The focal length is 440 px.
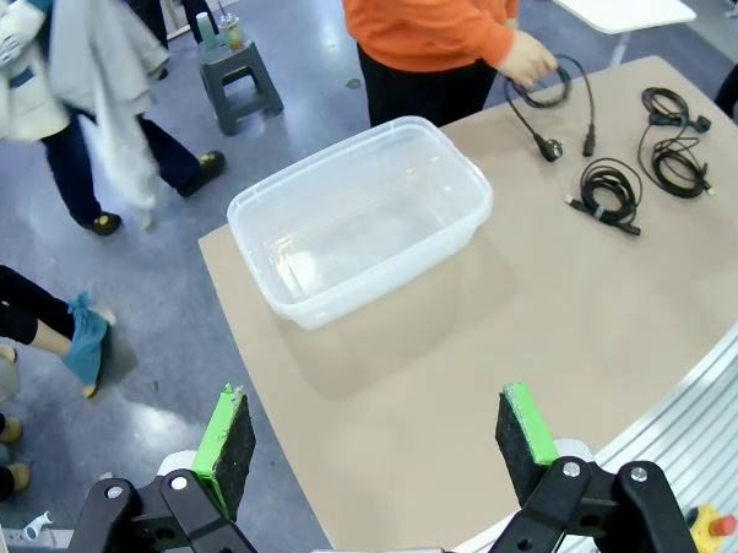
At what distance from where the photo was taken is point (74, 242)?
1.865m

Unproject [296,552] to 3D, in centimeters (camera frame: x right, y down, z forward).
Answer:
(-23.4, 87.0, 120.7)

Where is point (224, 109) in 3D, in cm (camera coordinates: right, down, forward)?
(-69.3, -80.2, 196.5)

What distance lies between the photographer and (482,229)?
2.240 feet

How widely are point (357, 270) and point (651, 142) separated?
25.97 inches

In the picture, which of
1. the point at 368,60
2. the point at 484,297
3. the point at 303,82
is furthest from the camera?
the point at 303,82

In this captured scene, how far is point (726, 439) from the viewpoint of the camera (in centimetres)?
60.9

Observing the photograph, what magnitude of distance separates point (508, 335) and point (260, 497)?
43.09 inches

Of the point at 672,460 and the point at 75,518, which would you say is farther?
the point at 75,518

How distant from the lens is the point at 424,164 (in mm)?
691

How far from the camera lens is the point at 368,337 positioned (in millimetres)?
615

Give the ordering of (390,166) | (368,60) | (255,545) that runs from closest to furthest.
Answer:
(390,166)
(368,60)
(255,545)

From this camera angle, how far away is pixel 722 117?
79.3 cm

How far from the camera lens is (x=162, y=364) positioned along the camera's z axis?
1553 mm

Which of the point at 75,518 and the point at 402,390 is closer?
the point at 402,390

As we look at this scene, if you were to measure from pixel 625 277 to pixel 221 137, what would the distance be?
197.9cm

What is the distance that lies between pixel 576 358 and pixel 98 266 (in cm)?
196.2

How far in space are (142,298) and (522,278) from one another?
5.181ft

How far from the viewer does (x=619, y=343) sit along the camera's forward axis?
22.73 inches

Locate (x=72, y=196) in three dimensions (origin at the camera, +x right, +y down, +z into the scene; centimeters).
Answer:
(-121.8, -33.2, 153.0)

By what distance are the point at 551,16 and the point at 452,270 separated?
270.1cm

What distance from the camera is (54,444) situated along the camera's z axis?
4.638 feet

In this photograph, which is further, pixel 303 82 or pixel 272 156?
pixel 303 82
